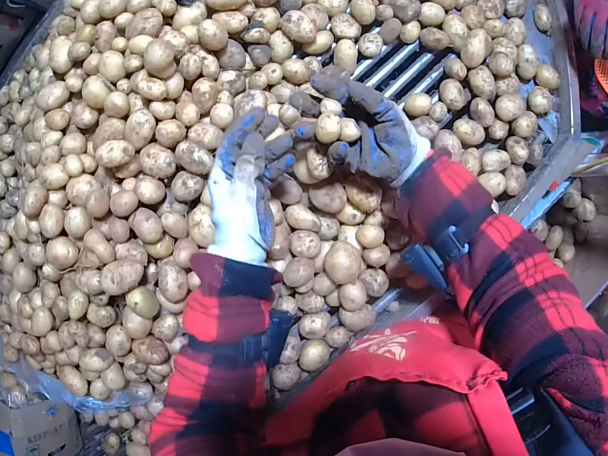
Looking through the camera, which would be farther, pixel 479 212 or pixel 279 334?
pixel 279 334

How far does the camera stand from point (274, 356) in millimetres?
409

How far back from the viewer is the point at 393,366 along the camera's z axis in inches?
9.83

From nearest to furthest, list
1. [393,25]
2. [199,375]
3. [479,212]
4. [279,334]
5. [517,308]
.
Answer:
[517,308] < [199,375] < [479,212] < [279,334] < [393,25]

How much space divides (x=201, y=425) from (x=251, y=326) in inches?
5.01

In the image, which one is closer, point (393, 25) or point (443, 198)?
point (443, 198)

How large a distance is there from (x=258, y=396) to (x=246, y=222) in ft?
0.67

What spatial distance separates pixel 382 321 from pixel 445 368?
31.4cm

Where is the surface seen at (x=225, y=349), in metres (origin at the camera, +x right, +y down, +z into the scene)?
(-0.082, 0.129, 0.337)

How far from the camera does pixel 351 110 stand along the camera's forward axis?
38.1cm

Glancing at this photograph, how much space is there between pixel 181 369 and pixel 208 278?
0.384ft

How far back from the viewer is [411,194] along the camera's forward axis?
38.4 cm

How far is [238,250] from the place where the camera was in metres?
0.33

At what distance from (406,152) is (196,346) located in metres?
0.32

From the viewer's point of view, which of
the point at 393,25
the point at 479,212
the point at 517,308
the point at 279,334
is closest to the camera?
the point at 517,308

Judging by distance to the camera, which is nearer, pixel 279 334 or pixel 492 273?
pixel 492 273

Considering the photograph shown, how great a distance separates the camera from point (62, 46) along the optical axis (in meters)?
0.36

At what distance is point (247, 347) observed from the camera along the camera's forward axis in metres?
0.35

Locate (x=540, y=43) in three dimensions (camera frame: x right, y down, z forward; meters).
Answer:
(0.463, -0.347, 0.462)

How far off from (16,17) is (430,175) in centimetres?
228.9

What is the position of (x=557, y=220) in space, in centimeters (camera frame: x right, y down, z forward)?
(60.0, -1.5, 63.8)

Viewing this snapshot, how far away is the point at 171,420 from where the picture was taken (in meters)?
0.31

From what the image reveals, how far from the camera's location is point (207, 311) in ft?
1.05
